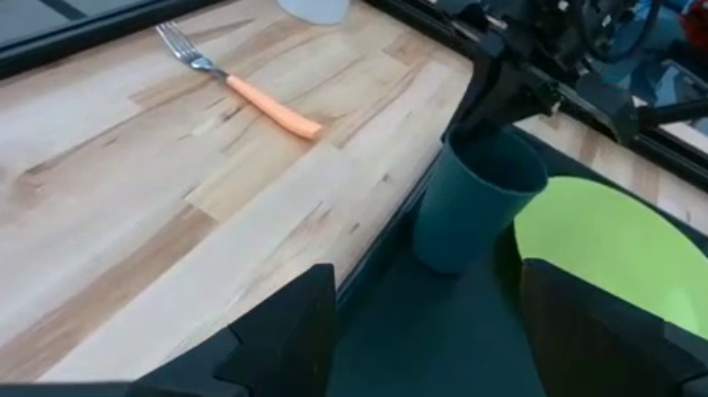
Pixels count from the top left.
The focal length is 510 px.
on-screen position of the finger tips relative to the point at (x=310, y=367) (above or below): above
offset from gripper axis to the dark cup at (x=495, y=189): 67 millimeters right / 58 millimeters down
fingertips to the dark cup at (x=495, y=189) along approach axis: 228 millimeters
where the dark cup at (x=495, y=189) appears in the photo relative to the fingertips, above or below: above
